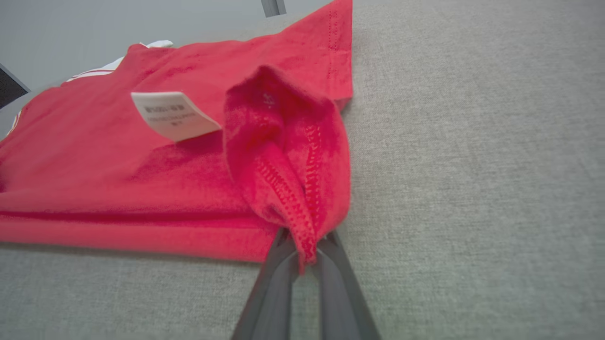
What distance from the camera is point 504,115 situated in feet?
0.42

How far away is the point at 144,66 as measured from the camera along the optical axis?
0.787 feet

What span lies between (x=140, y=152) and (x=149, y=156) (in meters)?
0.01

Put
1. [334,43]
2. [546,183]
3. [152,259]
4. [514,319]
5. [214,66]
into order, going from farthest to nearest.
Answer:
1. [214,66]
2. [334,43]
3. [152,259]
4. [546,183]
5. [514,319]

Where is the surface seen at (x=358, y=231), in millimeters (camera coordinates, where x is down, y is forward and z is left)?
(20, 109, -27)

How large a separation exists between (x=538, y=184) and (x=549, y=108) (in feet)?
0.19

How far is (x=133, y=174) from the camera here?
0.483 ft

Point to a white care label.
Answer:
(173, 114)

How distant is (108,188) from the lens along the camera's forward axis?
0.475 ft

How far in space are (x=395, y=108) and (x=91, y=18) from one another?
93.0 cm

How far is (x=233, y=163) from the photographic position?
117mm

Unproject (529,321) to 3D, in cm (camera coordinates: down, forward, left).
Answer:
(4.8, 7.9, -8.2)

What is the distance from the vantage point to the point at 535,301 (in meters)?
0.08

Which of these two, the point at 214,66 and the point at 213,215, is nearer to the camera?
the point at 213,215

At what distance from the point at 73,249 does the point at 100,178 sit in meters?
0.05

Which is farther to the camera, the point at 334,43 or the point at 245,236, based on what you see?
the point at 334,43

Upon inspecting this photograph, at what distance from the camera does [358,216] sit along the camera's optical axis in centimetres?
11.3

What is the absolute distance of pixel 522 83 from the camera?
13.9cm
